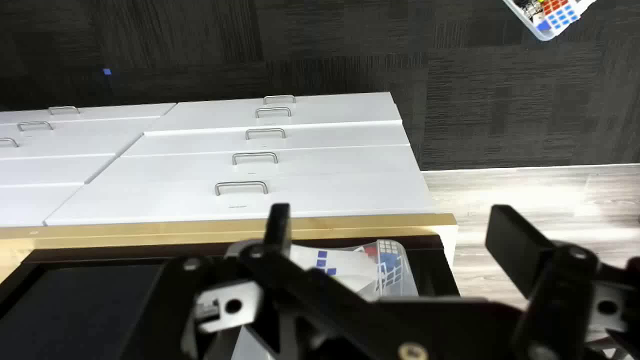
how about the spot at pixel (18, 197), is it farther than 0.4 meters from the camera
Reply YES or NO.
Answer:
YES
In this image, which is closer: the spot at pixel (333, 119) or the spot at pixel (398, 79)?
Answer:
The spot at pixel (333, 119)
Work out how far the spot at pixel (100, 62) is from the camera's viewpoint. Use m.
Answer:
Approximately 1.47 meters
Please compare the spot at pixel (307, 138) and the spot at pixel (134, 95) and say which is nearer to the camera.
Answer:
The spot at pixel (307, 138)
